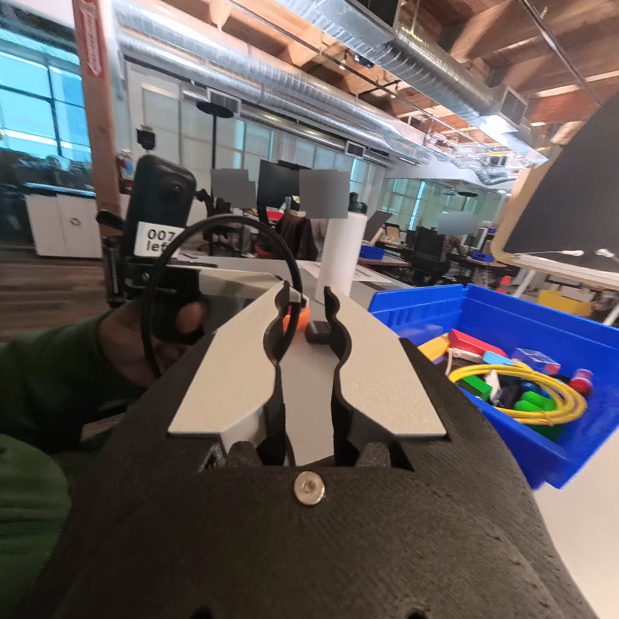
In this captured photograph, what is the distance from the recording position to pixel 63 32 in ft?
10.160

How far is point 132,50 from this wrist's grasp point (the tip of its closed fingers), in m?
5.698

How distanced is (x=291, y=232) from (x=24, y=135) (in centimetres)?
411.7

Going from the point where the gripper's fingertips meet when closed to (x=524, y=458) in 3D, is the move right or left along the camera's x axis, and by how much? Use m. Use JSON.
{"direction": "right", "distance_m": 0.166}

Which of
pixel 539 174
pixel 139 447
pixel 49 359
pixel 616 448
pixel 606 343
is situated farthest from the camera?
pixel 539 174

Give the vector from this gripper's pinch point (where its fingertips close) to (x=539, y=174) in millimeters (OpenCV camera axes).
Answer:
(498, -278, 409)

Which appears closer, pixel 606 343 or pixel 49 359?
pixel 49 359

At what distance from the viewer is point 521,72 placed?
3.687 m

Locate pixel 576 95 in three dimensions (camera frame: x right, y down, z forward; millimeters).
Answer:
(4033, -3229, 3926)

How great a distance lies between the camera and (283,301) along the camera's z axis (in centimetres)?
12.8

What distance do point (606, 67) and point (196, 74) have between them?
5.462m

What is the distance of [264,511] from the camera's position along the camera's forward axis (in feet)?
0.155

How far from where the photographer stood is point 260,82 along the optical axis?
426.2 centimetres

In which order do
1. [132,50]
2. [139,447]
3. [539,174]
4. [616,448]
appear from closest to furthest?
[139,447] → [616,448] → [539,174] → [132,50]

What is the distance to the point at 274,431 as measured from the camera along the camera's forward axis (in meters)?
0.079

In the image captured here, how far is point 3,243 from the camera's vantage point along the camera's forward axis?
3.208 metres

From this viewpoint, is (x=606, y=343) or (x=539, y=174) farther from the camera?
(x=539, y=174)

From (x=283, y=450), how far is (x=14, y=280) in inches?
133.35

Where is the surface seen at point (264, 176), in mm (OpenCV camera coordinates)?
(-856, -2526, 4945)

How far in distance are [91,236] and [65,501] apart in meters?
4.069

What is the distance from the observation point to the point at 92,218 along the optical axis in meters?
3.122

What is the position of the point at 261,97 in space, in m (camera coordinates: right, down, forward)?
(-0.859, -3.784, 4.629)

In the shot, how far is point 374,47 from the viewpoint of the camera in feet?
8.209

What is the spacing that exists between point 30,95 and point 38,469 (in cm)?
564.3

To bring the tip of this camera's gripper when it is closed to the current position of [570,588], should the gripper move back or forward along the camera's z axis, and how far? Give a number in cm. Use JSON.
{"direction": "back", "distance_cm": 11.1}

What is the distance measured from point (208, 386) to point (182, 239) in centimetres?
10.5

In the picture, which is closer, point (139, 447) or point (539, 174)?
point (139, 447)
